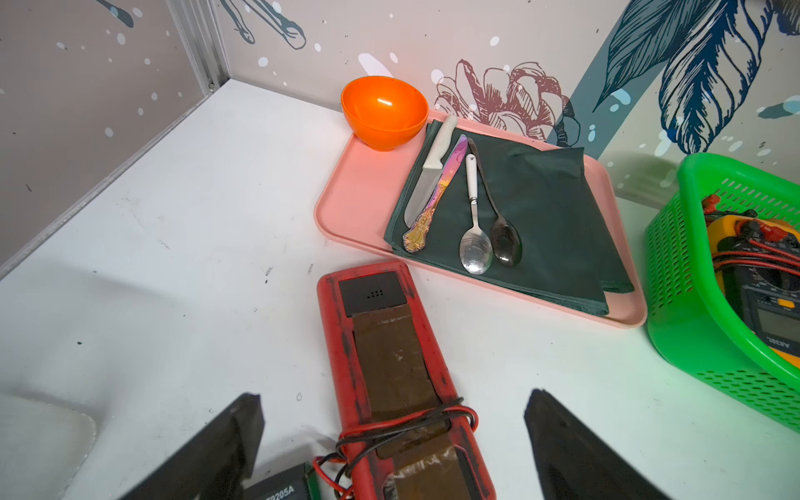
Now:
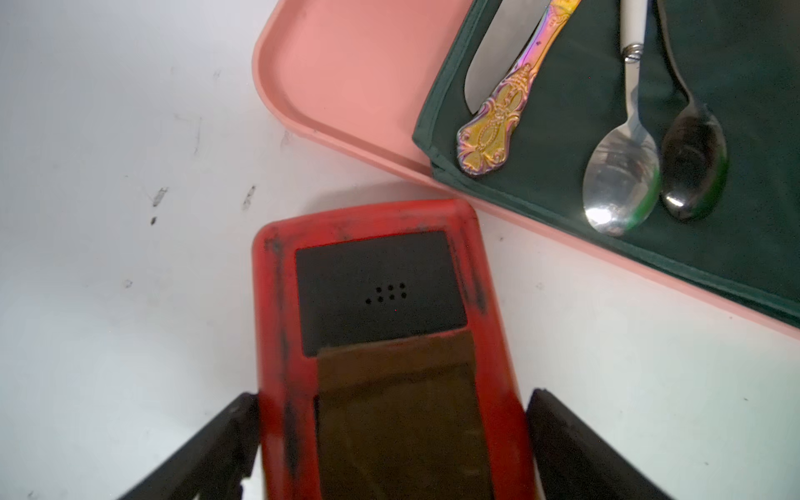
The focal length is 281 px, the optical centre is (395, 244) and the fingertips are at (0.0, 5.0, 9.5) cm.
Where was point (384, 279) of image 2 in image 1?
[373, 289]
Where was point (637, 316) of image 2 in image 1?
[495, 309]
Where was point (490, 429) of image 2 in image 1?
[420, 338]
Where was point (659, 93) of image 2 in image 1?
[487, 215]
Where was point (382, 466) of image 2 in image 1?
[380, 353]
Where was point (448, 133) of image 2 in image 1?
[398, 236]
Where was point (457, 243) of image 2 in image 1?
[400, 274]
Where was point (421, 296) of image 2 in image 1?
[388, 294]
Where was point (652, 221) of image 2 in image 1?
[495, 268]
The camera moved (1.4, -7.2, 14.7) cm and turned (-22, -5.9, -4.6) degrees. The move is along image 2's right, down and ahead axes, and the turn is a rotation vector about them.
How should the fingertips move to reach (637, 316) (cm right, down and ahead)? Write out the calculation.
Match in image 1: (495, 309)
Lens distortion: small
Corrected for the turn = (495, 309) rotated by (22, 5.9, 4.6) degrees = (525, 209)
Disparity in x = 525 - 637 = -112 px
Pixels from centre = 525 - 395 = 130 px
Depth = (focal length * move right - pixels from centre * move ahead) / disparity = (281 * 1.4 - 130 * 14.7) / (-112) = (393.4 - 1911) / (-112) = -1517.6 / (-112) = 13.5 cm
Right of the camera ~ 11.7 cm
Down from the camera ~ 3.3 cm
Offset = (right, down, depth) - fingertips = (11.7, 3.3, 13.5) - (0.0, 5.0, 9.5) = (11.7, -1.7, 4.0) cm
Would closing now pinch that exact spot? no
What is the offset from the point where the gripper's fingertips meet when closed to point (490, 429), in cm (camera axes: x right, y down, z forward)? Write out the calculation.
Match in image 1: (420, 338)
Lens distortion: small
Corrected for the turn = (420, 338) rotated by (22, 5.9, 4.6) degrees = (445, 230)
Disparity in y = 230 - 429 = -199 px
Pixels from centre = 230 - 244 = -14 px
Depth = (focal length * move down - pixels from centre * move ahead) / disparity = (281 * (-7.2) - (-14) * 14.7) / (-199) = (-2023.2 - (-205.8)) / (-199) = -1817.4 / (-199) = 9.1 cm
Right of the camera ~ 3.1 cm
Down from the camera ~ 5.6 cm
Offset = (right, down, depth) - fingertips = (3.1, 5.6, 9.1) - (0.0, 5.0, 9.5) = (3.1, 0.6, -0.4) cm
Would closing now pinch that exact spot? maybe
